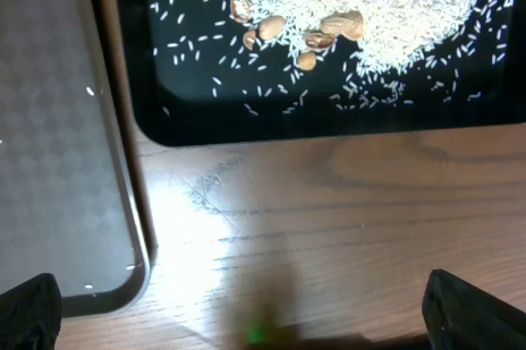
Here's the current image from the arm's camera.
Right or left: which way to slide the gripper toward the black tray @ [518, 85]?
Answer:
Relative to my fingers, the black tray @ [518, 85] is on my right.
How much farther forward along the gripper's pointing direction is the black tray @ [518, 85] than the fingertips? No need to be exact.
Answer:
Along the tool axis, the black tray @ [518, 85] sits beyond the tool tip by 8 inches.
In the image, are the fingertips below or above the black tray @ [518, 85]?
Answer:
In the image, the fingertips are below the black tray @ [518, 85].
